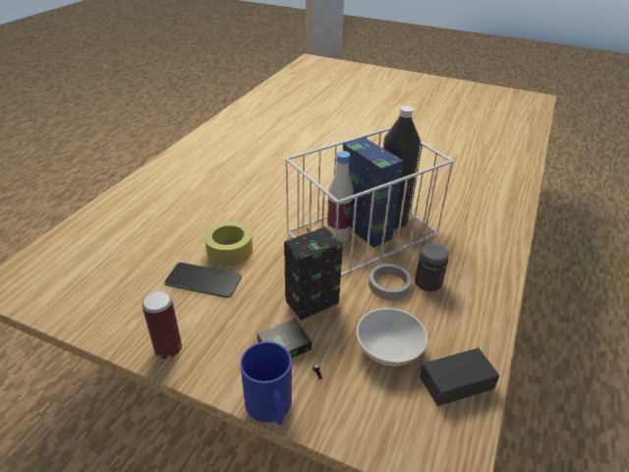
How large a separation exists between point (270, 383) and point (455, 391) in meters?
0.330

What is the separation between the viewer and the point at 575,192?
2.599 m

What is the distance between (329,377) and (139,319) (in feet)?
1.367

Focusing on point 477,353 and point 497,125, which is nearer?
point 477,353

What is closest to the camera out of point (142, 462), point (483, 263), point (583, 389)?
point (483, 263)

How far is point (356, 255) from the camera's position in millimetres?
1222

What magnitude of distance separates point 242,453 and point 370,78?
1.543 m

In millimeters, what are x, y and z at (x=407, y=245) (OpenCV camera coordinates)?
(229, 23, 1244)

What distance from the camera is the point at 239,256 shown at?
1.176 metres

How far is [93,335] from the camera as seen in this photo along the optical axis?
39.72 inches

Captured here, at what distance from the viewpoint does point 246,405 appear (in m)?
0.869

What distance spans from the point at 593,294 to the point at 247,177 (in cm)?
145.9

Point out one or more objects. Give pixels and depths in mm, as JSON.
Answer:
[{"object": "phone", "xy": [203, 279], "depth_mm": 1132}]

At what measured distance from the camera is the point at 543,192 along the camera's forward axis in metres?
2.593

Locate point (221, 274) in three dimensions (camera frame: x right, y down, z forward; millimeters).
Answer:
(-211, 88, 1146)

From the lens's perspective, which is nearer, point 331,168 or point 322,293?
point 322,293

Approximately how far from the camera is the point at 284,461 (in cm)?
143.8

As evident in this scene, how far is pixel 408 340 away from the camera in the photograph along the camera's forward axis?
100.3 centimetres
